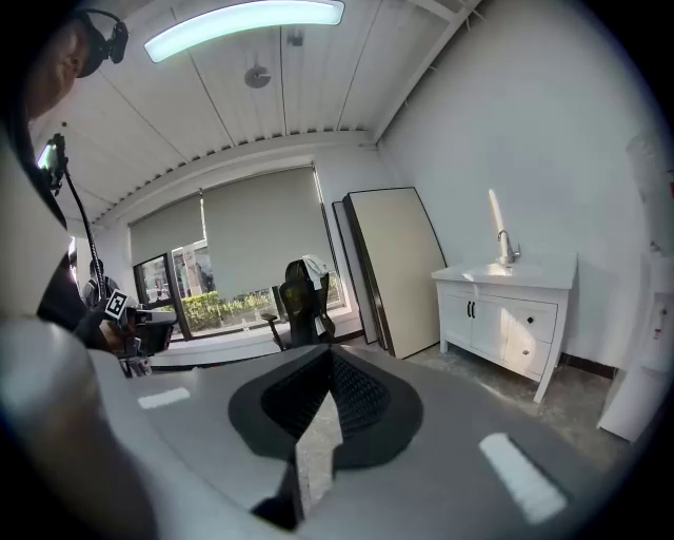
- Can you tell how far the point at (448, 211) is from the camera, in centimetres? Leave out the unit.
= 144.3
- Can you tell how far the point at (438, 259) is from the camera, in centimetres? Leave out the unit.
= 163.3
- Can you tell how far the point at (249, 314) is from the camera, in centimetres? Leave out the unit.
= 213.6
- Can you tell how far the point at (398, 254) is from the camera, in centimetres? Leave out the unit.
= 159.8
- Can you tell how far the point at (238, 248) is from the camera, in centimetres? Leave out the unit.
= 204.0
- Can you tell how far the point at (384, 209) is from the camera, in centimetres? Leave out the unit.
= 169.9
